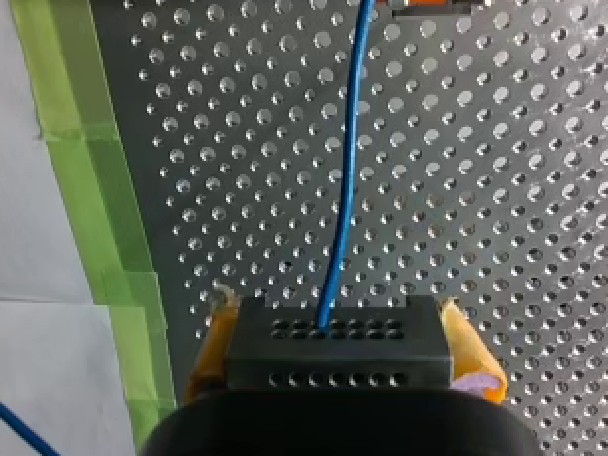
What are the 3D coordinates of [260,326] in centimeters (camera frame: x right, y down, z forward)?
(-0.9, 2.0, 12.4)

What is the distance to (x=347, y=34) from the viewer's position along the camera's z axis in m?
0.341

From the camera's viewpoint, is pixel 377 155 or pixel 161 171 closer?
pixel 377 155

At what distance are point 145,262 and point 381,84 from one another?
199mm

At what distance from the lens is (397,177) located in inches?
14.46

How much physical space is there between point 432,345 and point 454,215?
269 millimetres

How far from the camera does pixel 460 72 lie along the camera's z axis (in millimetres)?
339

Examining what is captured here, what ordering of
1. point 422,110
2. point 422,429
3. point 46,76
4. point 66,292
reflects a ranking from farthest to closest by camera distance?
point 66,292, point 46,76, point 422,110, point 422,429

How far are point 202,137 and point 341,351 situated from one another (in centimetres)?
28.3

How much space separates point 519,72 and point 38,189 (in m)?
0.314

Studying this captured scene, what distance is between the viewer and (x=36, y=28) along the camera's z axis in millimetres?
368

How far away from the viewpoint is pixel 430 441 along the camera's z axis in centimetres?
7.9

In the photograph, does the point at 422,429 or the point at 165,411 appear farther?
the point at 165,411

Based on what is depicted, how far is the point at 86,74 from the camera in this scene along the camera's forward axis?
374 mm

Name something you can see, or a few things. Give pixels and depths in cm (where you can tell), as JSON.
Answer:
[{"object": "blue cable", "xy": [347, 159]}, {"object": "dark perforated connector", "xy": [337, 365], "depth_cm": 11.2}]

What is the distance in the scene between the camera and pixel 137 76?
0.369 meters

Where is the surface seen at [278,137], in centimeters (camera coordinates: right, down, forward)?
(-1.6, -5.5, 36.9)

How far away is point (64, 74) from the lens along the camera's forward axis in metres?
0.376
